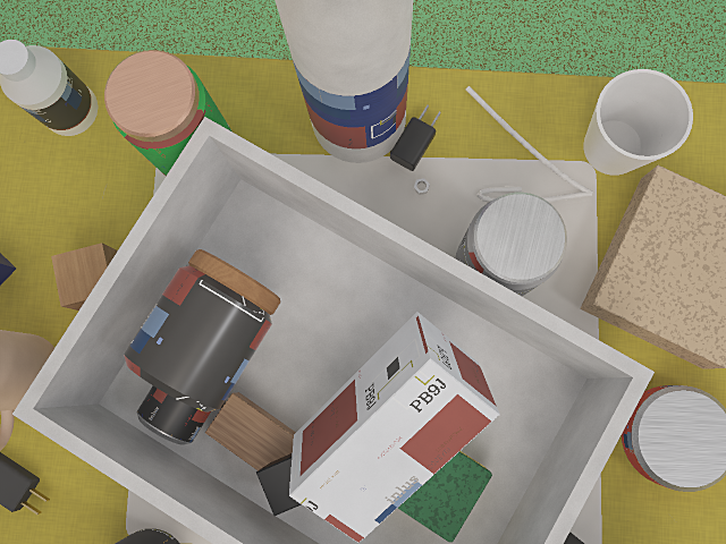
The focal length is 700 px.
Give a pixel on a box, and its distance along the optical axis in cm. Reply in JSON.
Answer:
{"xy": [389, 428], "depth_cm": 46.7}

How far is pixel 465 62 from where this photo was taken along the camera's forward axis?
4.661 feet

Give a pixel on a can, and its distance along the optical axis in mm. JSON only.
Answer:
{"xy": [677, 438], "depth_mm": 572}

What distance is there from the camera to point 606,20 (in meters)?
1.424

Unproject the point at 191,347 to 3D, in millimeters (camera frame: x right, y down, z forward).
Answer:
(-120, 53, 493)

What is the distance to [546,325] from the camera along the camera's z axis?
505 mm

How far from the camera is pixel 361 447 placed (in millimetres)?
472

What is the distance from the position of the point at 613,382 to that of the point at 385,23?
31.4 centimetres

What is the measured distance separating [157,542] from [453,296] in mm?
316

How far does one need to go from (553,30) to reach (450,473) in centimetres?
112.2

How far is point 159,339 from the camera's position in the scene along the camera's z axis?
49.6cm

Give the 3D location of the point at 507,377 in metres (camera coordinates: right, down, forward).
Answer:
(0.126, 0.093, 0.615)

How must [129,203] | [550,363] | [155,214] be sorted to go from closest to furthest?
[155,214] < [550,363] < [129,203]

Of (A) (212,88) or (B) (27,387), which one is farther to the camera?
(A) (212,88)

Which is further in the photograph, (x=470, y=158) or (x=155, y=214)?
(x=470, y=158)

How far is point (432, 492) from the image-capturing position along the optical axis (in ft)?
1.856

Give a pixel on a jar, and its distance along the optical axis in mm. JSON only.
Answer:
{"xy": [202, 332], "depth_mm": 495}

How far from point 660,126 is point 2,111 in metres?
0.606

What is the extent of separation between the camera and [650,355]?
61.7cm

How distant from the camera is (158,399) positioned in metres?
0.573
